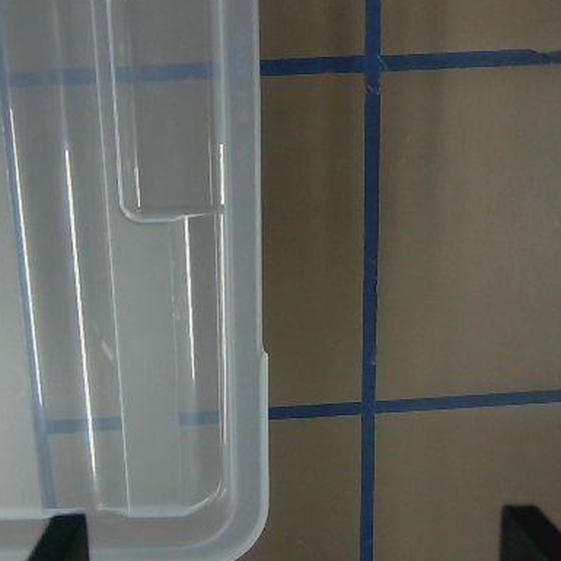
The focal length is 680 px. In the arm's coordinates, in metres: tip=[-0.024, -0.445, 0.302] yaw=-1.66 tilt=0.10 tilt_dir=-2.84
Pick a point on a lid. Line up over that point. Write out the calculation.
Lid: at (15, 134)
Going straight down, the gripper lands at: (252, 330)
Error right in the picture ≈ -0.143 m
Error up in the picture ≈ 0.098 m
Picture right, in the arm's axes = (cos(yaw), sin(yaw)) = (cos(-1.66), sin(-1.66)) = (-0.089, -0.996)
Picture up, in the arm's axes = (-sin(yaw), cos(yaw)) = (0.996, -0.089)
Move = error right × picture right + error up × picture up = -0.143 × (-0.089, -0.996) + 0.098 × (0.996, -0.089) = (0.110, 0.134) m
New position = tip + move = (-0.024, -0.445) + (0.110, 0.134) = (0.086, -0.311) m
Length of the move = √(0.110² + 0.134²) = 0.173 m
Lined up to begin with (within 0.02 m)? 0.173 ≥ 0.02, so no
